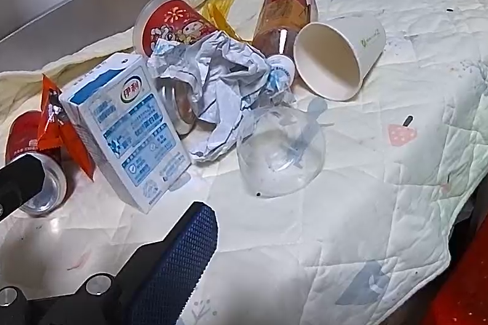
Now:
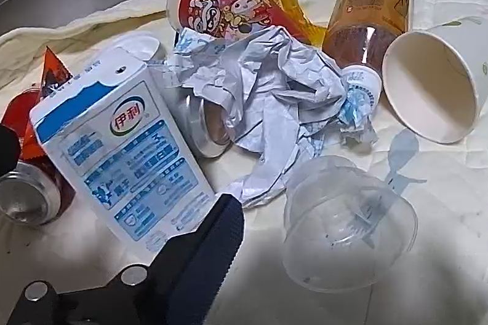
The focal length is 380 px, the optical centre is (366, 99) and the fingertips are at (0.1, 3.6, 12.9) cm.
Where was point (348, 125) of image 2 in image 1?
[273, 91]
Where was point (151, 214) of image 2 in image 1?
[146, 165]
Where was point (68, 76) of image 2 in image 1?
[72, 83]
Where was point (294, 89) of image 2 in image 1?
[234, 71]
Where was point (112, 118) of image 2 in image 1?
[122, 90]
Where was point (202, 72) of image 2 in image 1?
[172, 67]
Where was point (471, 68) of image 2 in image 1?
[351, 42]
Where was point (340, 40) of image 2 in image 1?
[262, 41]
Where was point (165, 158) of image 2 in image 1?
[154, 122]
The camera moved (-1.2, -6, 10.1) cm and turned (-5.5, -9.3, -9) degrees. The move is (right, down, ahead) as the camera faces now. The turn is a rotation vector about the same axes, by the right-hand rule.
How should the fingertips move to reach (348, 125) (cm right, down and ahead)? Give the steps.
Match in image 1: (273, 91)
Lens distortion: small
Without the rotation = (273, 91) rotated by (5.5, 9.3, 9) degrees = (341, 46)
Shift in y = 46 - 125 = -79 px
Pixels from centre = 46 - 99 = -53 px
Depth = (focal length * move down - pixels from centre * move ahead) / shift = (380 * (-6) - (-53) * 10.1) / (-79) = (-2280 - (-535.3)) / (-79) = -1744.7 / (-79) = 22.1 cm
Right of the camera = (x - centre x) * depth / focal length = (348 - 366) * 22.1 / 380 = -1.0 cm
Down from the camera = (y - centre y) * depth / focal length = (125 - 99) * 22.1 / 380 = 1.5 cm
From the fingertips = (right, down, depth) - fingertips = (-1.0, 1.5, 22.1) - (0.1, 3.6, 12.9) = (-1.1, -2.1, 9.2) cm
Is that point where the fingertips would close? no
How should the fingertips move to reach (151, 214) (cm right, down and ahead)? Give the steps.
Match in image 1: (146, 165)
Lens distortion: too large to triangulate
Depth ≈ 17.3 cm
Right of the camera ≈ -11.5 cm
Down from the camera ≈ 6.2 cm
From the fingertips = (right, down, depth) - fingertips = (-11.5, 6.2, 17.3) - (0.1, 3.6, 12.9) = (-11.6, 2.6, 4.4) cm
Is that point where the fingertips would close? no
